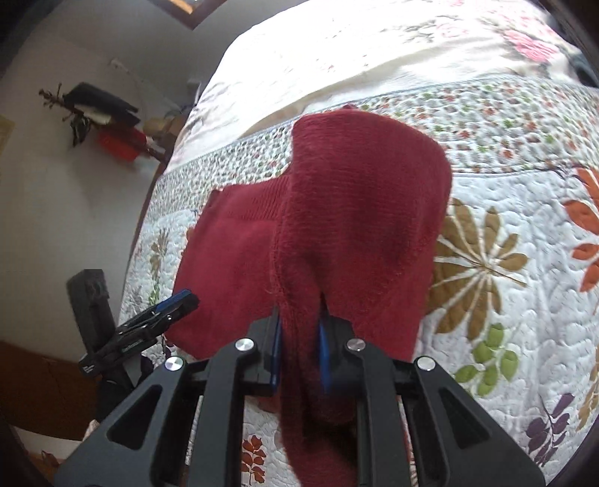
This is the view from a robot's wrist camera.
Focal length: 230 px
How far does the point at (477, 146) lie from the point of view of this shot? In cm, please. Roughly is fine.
19 cm.
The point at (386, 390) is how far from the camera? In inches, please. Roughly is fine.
2 in.
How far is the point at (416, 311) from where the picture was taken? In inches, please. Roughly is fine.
6 in.
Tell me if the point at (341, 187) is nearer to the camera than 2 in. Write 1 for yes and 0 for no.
0
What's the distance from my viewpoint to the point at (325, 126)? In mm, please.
107 mm.
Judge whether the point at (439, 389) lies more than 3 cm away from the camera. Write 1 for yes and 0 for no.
1
